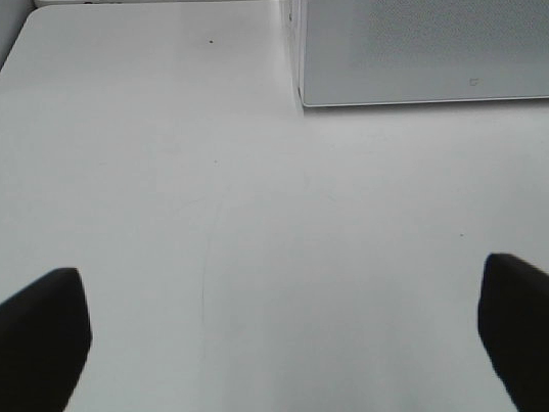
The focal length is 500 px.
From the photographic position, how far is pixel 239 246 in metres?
0.42

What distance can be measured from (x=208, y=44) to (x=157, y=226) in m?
0.28

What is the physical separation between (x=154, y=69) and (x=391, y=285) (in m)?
0.38

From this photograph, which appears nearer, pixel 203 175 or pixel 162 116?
pixel 203 175

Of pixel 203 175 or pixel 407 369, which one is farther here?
pixel 203 175

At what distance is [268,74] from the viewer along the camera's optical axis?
0.58 metres

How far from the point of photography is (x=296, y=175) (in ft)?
1.55

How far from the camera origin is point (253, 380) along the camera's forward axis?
35.0cm

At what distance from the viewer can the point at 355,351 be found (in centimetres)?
36.1

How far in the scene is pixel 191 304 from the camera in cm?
39.0

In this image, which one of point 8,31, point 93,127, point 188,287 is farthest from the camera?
point 8,31

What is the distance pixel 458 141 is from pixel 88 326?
0.44m

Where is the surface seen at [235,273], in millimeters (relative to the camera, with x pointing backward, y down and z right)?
(-406, 54, -31)

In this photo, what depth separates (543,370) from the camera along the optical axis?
98mm

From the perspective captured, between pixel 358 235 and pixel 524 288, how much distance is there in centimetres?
32.4

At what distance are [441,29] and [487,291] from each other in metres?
0.39

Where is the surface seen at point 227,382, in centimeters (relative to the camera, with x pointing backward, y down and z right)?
(-35.0, 12.0, -3.2)

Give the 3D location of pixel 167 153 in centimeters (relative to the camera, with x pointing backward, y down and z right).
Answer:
(-49.9, -5.2, -10.6)

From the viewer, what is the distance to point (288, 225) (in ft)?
1.43

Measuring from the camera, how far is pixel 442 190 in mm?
452

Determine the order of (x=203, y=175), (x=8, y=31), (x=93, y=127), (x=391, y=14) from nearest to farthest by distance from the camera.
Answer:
(x=391, y=14) → (x=203, y=175) → (x=93, y=127) → (x=8, y=31)

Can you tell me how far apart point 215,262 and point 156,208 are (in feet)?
0.27

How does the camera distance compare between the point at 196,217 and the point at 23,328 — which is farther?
the point at 196,217
